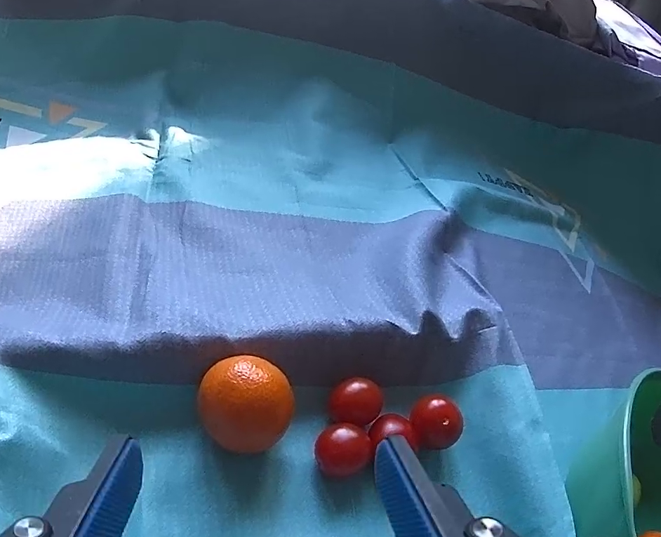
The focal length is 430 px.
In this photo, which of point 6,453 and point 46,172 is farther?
point 46,172

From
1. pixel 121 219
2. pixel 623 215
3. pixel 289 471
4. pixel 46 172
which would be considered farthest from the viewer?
pixel 623 215

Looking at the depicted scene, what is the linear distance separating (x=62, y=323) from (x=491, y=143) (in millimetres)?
522

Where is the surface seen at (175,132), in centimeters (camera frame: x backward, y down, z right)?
(-35.2, -12.5, -13.2)

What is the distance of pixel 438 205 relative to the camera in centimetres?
36.2

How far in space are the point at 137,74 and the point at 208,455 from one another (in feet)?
1.191

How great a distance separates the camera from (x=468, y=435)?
0.230 metres

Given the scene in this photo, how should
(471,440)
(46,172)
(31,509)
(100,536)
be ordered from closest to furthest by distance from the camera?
(100,536) < (31,509) < (471,440) < (46,172)

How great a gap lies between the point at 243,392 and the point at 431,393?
0.394ft

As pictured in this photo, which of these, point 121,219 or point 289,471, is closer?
point 289,471

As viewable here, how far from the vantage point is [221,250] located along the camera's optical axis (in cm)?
27.2

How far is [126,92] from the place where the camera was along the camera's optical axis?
0.360 meters

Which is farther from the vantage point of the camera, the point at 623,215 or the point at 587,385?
the point at 623,215

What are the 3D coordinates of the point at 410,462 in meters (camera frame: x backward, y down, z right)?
(-0.098, 0.047, 0.021)

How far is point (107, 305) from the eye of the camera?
20.7cm

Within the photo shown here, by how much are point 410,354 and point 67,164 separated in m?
0.296

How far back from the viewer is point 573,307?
36.6cm

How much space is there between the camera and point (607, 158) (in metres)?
0.540

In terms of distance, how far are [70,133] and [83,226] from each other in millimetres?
137

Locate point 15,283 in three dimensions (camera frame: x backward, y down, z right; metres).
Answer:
(-0.209, 0.002, -0.188)

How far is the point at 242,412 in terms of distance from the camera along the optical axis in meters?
0.172

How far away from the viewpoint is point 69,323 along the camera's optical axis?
0.610ft

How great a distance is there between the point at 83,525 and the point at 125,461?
0.099ft
